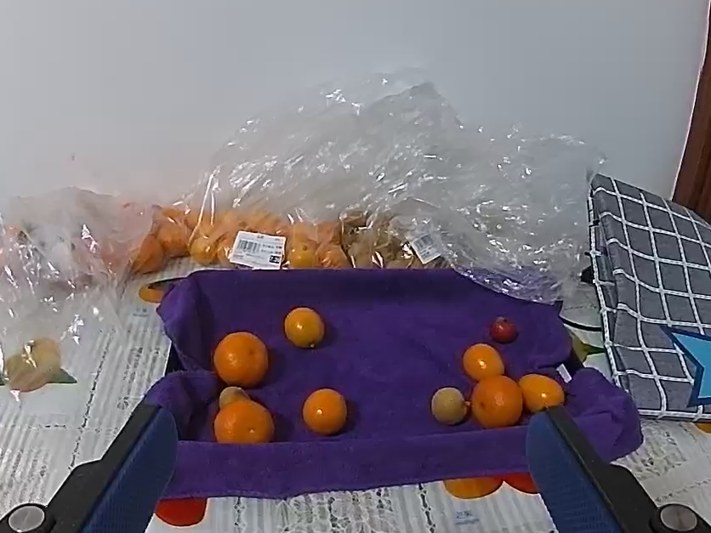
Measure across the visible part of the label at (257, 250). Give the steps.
True size ≈ 5.7 cm
Opposite edges: (232, 247), (284, 255)
Apparent size = √((284 - 232)² + (255 - 247)²) = 53 px
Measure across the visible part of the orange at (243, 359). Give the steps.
True size ≈ 4.3 cm
Opposite edges: (213, 359), (268, 359)
Apparent size = 268 - 213 = 55 px
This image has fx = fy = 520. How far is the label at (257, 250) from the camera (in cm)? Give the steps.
Depth = focal length · true size / apparent size = 520 · 5.7 / 53 = 55.9 cm
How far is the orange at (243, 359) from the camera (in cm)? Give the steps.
Depth = focal length · true size / apparent size = 520 · 4.3 / 55 = 40.7 cm
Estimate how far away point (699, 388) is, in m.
0.386
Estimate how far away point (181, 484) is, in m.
0.310
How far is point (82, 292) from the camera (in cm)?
43.8
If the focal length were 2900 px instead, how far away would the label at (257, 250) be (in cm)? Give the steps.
Depth = focal length · true size / apparent size = 2900 · 5.7 / 53 = 311.9 cm
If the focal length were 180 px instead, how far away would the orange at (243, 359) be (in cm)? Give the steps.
Depth = focal length · true size / apparent size = 180 · 4.3 / 55 = 14.1 cm
